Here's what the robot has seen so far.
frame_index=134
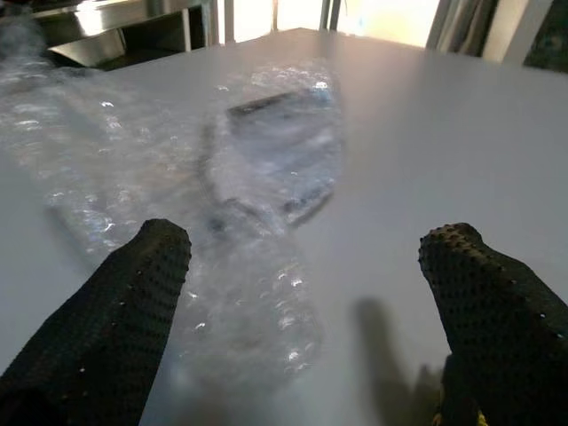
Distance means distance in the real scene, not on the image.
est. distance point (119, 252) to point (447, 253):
76 millimetres
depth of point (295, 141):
166 millimetres
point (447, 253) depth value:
87 millimetres
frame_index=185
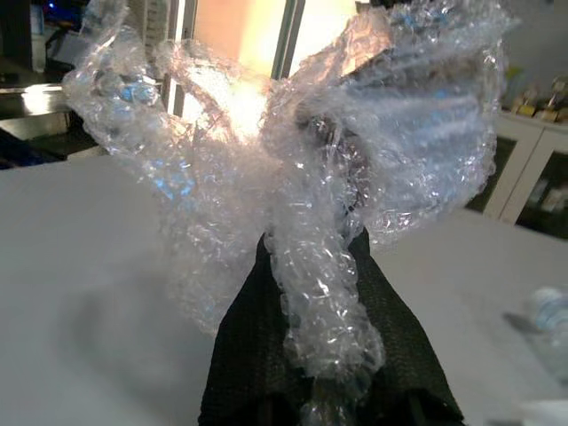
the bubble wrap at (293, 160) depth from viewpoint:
91 millimetres
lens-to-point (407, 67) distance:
99 millimetres
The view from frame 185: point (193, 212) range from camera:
128 millimetres
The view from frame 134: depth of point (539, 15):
899 millimetres
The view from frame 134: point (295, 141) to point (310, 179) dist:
22 millimetres
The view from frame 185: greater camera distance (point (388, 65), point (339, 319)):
point (388, 65)
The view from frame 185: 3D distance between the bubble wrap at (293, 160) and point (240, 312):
42 millimetres
